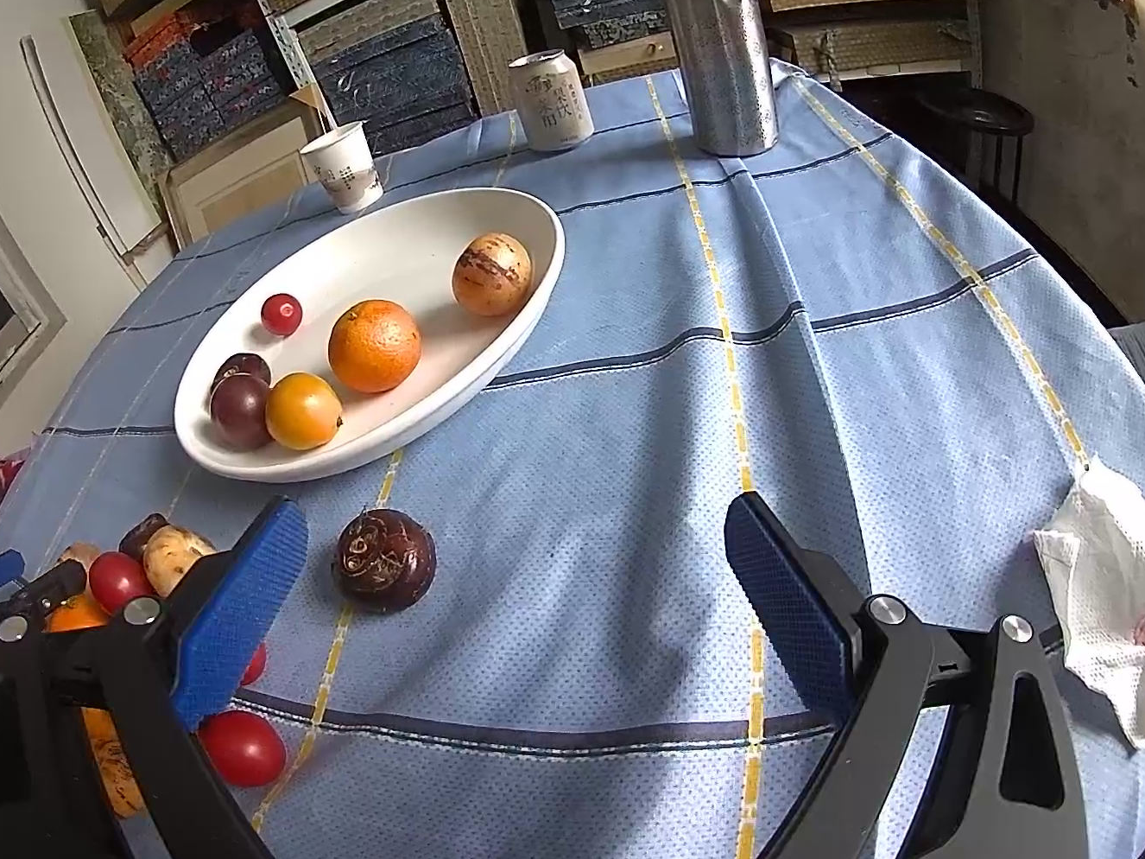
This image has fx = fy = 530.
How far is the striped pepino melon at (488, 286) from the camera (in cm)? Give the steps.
Physical size: about 4.4 cm
Edges: (472, 315), (515, 239)
Size in the image = sqrt((515 - 472)^2 + (315 - 239)^2) = 87 px
Depth = focal length * physical size / size in the image = 530 * 4.4 / 87 = 26.8 cm
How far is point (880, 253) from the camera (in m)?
0.234
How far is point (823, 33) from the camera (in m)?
0.947
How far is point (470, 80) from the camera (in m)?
1.260
